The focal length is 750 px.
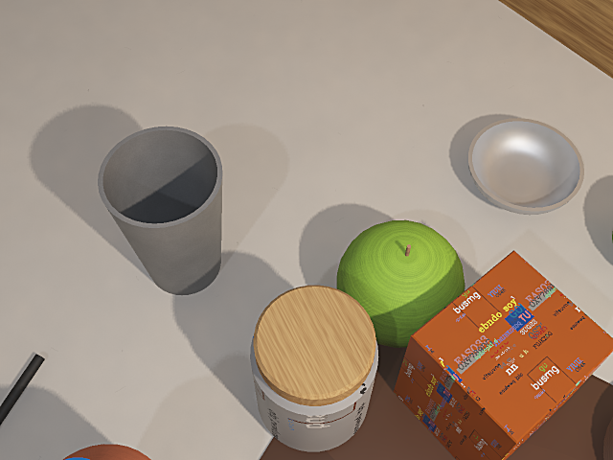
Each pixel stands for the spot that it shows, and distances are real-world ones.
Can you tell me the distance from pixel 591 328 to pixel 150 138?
27.9 centimetres

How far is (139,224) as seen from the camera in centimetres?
42.5

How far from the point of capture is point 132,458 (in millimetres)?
349

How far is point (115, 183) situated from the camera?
0.461 metres

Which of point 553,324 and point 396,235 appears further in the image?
point 396,235

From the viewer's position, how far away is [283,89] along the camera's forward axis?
619 mm

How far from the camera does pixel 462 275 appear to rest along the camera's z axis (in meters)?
0.466

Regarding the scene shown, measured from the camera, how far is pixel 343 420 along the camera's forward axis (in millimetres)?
417

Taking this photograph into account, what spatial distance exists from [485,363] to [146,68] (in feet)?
1.268

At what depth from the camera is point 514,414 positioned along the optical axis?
0.383 metres

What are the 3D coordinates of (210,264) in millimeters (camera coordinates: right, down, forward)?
(-64, 23, 498)

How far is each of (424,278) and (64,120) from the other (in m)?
0.328

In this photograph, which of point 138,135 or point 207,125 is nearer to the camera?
point 138,135

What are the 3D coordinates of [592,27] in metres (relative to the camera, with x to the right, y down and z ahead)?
(0.297, -0.210, 0.781)

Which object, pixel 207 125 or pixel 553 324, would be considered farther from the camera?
pixel 207 125

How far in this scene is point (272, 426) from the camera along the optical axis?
0.447 metres

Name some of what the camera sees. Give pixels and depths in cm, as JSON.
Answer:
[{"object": "cup", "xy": [164, 193], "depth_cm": 50.5}, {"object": "bowl", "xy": [525, 166], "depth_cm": 57.5}]

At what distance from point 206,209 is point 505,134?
0.864 feet
